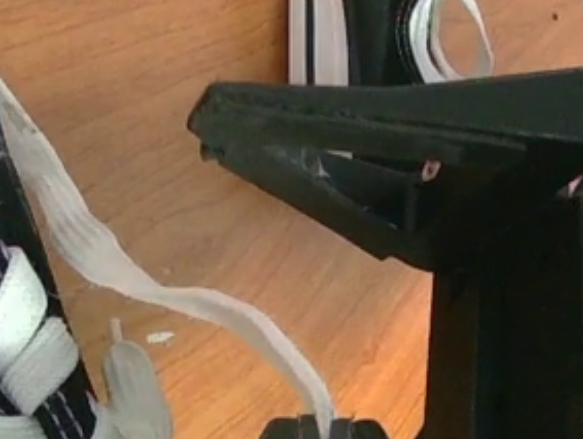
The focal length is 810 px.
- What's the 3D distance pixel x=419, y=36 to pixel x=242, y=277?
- 11.6 centimetres
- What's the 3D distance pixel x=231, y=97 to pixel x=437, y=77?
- 16.6 centimetres
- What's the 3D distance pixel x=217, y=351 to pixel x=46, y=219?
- 8.6 centimetres
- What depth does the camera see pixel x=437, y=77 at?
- 29.4 centimetres
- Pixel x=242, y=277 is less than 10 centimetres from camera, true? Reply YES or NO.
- NO
